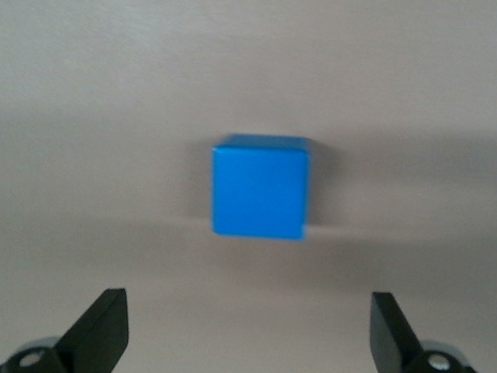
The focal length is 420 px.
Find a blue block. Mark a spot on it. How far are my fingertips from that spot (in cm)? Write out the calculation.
Where the fingertips would meet: at (253, 301), depth ≈ 16.4 cm
Blue block: at (260, 171), depth ≈ 22.0 cm
Ahead = object depth − fingertip depth = 22.0 − 16.4 = 5.6 cm
Right of the fingertips ≈ 0.0 cm
Down from the fingertips ≈ -4.9 cm
Total distance = √(ahead² + right² + down²) = √(5.6² + 0.0² + (-4.9)²) = 7.4 cm
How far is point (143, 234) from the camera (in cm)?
27.9
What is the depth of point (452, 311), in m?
0.277
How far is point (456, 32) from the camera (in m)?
0.245
